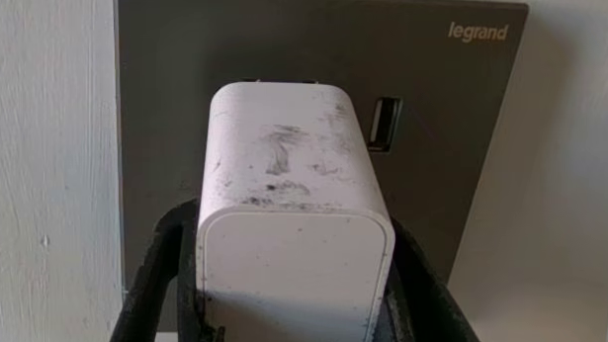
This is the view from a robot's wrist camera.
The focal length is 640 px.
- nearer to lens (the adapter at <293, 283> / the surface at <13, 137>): The adapter at <293, 283>.
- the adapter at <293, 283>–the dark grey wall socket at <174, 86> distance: 60 mm.
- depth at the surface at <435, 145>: 155 mm.
